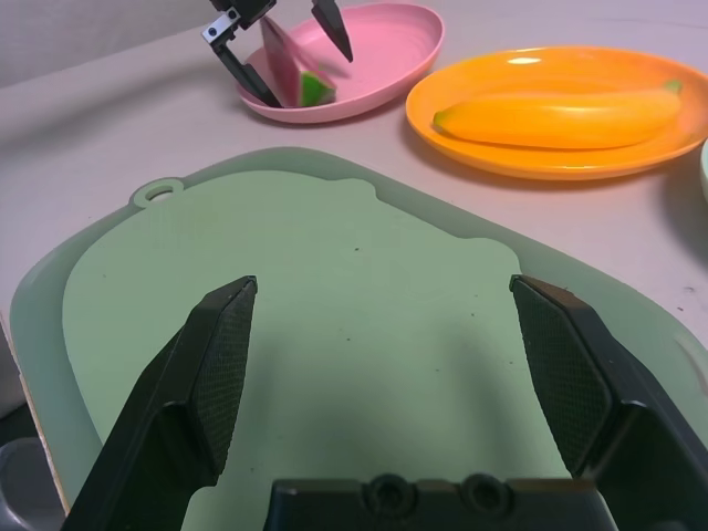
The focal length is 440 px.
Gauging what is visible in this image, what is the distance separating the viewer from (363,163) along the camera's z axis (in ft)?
0.989

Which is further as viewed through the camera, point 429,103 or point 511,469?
point 429,103

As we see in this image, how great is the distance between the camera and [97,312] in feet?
0.738

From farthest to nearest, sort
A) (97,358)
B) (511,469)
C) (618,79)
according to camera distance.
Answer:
(618,79), (97,358), (511,469)

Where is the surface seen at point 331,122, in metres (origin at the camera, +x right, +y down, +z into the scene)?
(-0.014, -0.119, 0.362)

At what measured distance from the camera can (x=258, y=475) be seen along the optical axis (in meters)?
0.158

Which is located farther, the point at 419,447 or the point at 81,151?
the point at 81,151

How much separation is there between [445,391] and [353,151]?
0.197 metres

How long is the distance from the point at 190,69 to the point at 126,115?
0.126 m

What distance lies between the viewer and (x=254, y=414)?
0.574 ft

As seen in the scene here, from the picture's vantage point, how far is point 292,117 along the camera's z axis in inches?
14.29

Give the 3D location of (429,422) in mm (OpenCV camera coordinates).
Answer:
(31, 60, 165)

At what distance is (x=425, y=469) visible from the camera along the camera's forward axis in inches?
6.04

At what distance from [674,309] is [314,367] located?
0.521ft

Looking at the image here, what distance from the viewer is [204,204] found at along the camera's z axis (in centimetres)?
29.1

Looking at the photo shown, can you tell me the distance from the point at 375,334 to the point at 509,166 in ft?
0.437

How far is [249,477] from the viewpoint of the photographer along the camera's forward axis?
0.519 ft

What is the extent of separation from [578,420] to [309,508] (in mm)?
60

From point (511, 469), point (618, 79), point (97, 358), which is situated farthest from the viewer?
point (618, 79)

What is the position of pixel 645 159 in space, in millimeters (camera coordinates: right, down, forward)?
(161, -57, 233)

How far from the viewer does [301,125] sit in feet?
1.206

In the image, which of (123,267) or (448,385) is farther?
(123,267)

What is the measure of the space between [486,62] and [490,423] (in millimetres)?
312
